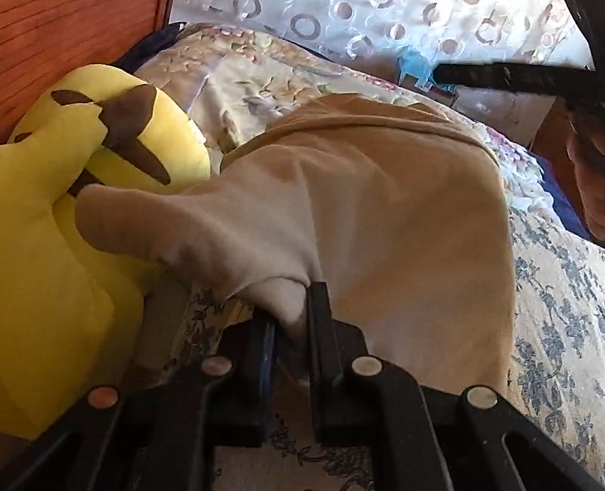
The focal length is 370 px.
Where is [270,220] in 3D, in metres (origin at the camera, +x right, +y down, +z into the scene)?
(-0.010, -0.007, 0.112)

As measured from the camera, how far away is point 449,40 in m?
1.65

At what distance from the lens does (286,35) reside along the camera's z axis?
1707 millimetres

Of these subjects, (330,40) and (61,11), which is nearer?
(61,11)

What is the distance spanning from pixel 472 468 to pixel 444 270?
9.3 centimetres

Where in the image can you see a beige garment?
[359, 220]

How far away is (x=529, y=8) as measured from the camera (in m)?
1.40

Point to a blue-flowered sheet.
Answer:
(601, 371)

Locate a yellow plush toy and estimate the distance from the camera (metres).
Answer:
[14, 256], 0.172 metres

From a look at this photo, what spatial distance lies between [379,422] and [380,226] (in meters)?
0.09

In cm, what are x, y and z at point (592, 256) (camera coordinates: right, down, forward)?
(27.3, 2.1, 27.2)

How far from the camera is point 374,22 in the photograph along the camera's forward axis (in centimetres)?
162.3

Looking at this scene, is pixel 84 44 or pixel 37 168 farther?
pixel 84 44

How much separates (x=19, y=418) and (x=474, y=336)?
0.788 feet

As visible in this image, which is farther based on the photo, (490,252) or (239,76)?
(239,76)

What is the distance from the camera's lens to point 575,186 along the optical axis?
158.6 cm

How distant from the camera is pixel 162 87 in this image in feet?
2.13

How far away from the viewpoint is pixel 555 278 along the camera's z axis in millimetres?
228

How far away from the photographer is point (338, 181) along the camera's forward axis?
0.477ft

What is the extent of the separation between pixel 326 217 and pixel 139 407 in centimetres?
9.0
